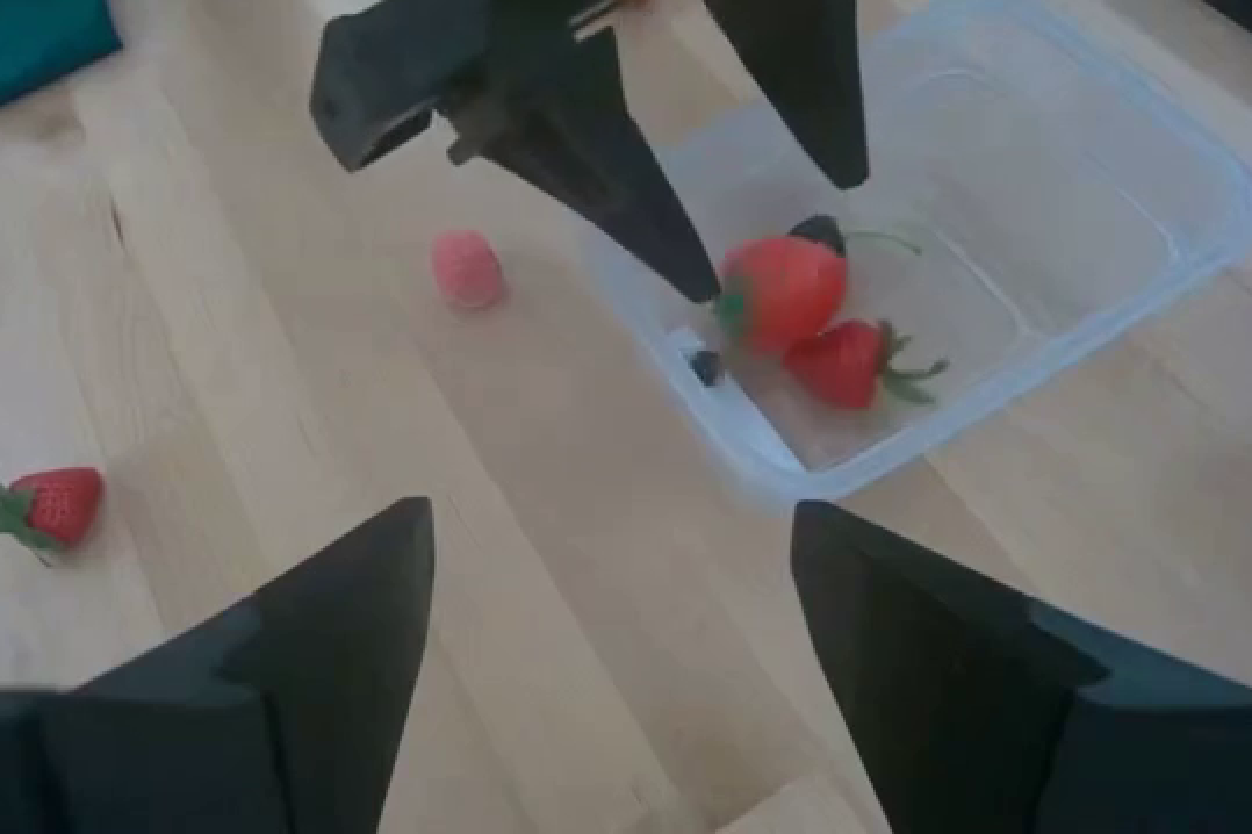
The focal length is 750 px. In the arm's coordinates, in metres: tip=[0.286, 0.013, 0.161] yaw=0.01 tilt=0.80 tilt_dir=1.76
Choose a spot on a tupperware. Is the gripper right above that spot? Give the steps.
Tupperware: at (1116, 256)
Where the gripper would land: (678, 666)
Offset right in the image: about 0.164 m
Offset up in the image: about 0.132 m
Image right, in the arm's axes = (cos(yaw), sin(yaw)) = (cos(0.01), sin(0.01)) = (1.000, 0.010)
Image up, in the arm's axes = (-sin(yaw), cos(yaw)) = (-0.010, 1.000)
Move = offset right * image right + offset up * image up = 0.164 * (1.000, 0.010) + 0.132 * (-0.010, 1.000) = (0.163, 0.134) m
Target = tip + move = (0.286, 0.013) + (0.163, 0.134) = (0.449, 0.147) m
Distance to move = sqrt(0.163^2 + 0.134^2) = 0.211 m
Lined up (within 0.02 m)? 0.211 >= 0.02, so no
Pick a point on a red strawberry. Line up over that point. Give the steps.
Red strawberry: at (788, 286)
Where the gripper would land: (678, 666)
Offset right in the image: about 0.050 m
Offset up in the image: about 0.129 m
Image right, in the arm's axes = (cos(yaw), sin(yaw)) = (cos(0.01), sin(0.01)) = (1.000, 0.010)
Image up, in the arm's axes = (-sin(yaw), cos(yaw)) = (-0.010, 1.000)
Move = offset right * image right + offset up * image up = 0.050 * (1.000, 0.010) + 0.129 * (-0.010, 1.000) = (0.049, 0.130) m
Target = tip + move = (0.286, 0.013) + (0.049, 0.130) = (0.335, 0.143) m
Distance to move = sqrt(0.049^2 + 0.130^2) = 0.139 m
Already lined up (within 0.02 m)? 0.139 >= 0.02, so no
